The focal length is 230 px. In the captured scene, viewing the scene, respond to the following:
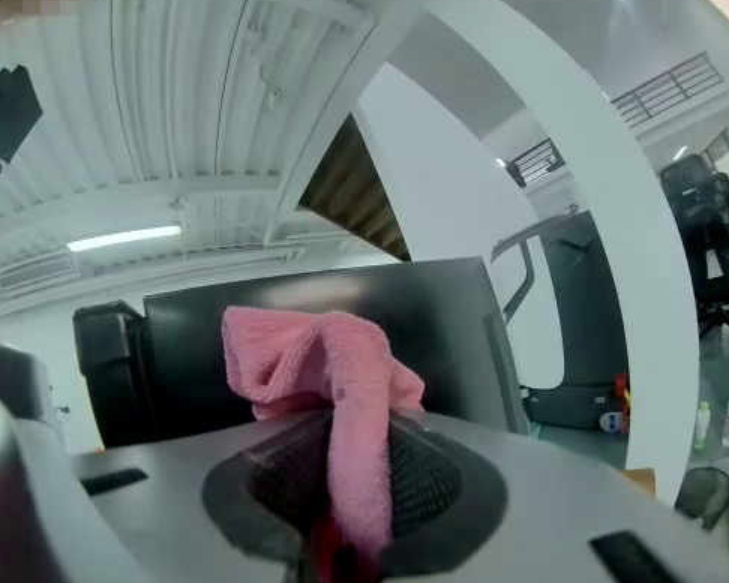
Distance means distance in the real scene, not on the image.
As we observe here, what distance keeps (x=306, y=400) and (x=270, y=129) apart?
228.9 cm

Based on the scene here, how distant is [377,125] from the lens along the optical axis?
56.60 inches

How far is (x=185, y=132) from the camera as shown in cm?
129.3

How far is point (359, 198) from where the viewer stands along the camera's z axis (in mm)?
2651

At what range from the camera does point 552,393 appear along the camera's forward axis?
3.035 feet

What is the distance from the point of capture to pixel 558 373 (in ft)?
3.012

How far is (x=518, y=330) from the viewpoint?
1.131 m

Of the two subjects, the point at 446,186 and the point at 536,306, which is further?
the point at 446,186

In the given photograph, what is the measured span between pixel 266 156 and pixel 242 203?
2.418 feet

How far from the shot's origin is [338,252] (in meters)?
4.407

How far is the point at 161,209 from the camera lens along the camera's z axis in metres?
1.862

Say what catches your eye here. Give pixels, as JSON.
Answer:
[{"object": "cloth", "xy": [324, 384]}]

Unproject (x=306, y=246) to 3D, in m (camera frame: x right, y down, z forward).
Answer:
(-0.950, -0.747, 3.642)

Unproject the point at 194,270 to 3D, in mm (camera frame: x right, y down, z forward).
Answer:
(-2425, -314, 2770)

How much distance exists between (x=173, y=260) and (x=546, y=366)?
406.9 centimetres

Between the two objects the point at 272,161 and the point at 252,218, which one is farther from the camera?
the point at 252,218

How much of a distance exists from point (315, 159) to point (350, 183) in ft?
1.923

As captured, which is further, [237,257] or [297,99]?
[237,257]
